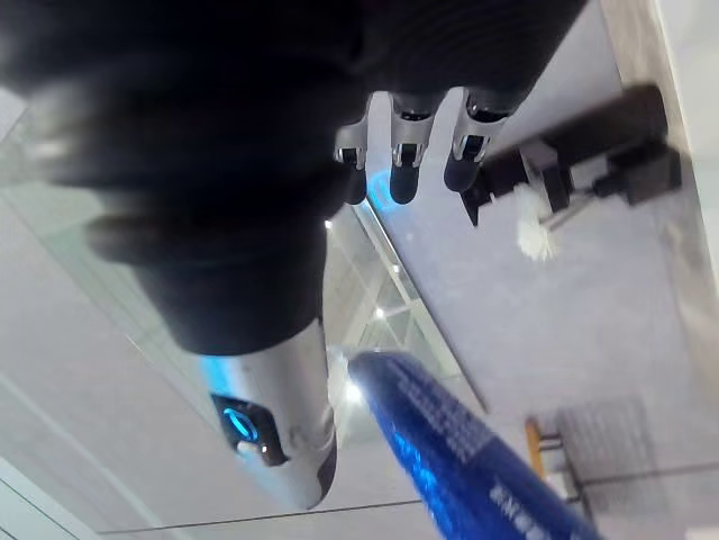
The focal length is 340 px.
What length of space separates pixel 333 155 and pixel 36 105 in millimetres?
42

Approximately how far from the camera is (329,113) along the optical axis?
0.175 feet

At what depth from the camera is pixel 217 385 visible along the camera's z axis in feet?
0.209

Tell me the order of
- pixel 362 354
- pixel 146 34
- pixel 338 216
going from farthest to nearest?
1. pixel 338 216
2. pixel 362 354
3. pixel 146 34

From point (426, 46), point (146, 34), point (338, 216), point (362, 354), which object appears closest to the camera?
point (146, 34)

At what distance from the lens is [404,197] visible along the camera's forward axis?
211mm

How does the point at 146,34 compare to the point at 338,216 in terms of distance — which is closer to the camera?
the point at 146,34

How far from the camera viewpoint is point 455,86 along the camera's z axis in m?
0.071

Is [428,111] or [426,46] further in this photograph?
[428,111]

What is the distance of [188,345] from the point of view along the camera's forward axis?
0.061m

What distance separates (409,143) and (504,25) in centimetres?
10.2

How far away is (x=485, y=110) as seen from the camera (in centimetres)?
11.2

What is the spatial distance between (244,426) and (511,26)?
0.291 feet

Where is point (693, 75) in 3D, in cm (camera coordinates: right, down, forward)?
(27.8, -16.7, 26.3)

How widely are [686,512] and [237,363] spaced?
0.954 m

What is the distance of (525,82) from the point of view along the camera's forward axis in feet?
0.246

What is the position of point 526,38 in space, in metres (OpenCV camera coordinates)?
(0.033, -0.045, 0.063)

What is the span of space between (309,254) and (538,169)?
1.354 ft

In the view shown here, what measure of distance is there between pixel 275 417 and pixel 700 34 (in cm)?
38.4

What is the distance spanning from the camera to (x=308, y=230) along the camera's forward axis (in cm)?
5.9

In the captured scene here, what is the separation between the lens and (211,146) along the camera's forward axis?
4.5 cm

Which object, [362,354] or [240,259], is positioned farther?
[362,354]

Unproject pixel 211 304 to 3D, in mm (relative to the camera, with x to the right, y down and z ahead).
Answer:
(-23, 3, 55)
